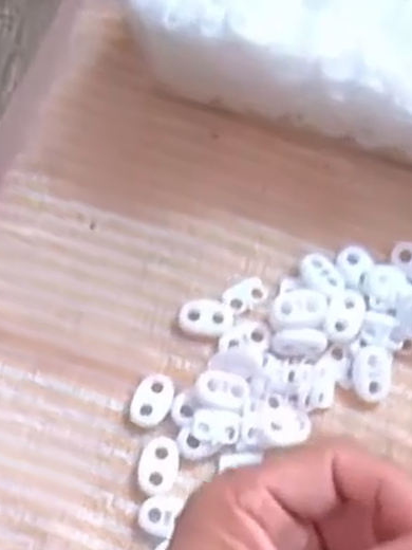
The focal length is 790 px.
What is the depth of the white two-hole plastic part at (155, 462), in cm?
31.1
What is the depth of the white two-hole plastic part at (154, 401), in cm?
32.1
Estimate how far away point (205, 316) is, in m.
0.33
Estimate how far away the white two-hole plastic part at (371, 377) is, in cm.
32.1
